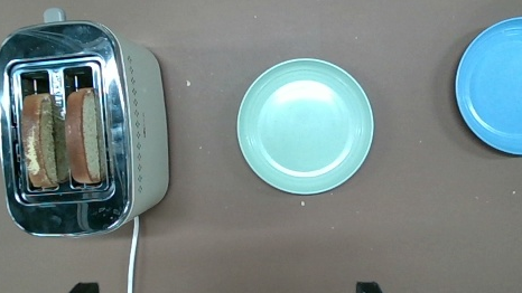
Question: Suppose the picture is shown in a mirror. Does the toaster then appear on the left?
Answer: No

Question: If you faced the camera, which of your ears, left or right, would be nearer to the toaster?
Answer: Right

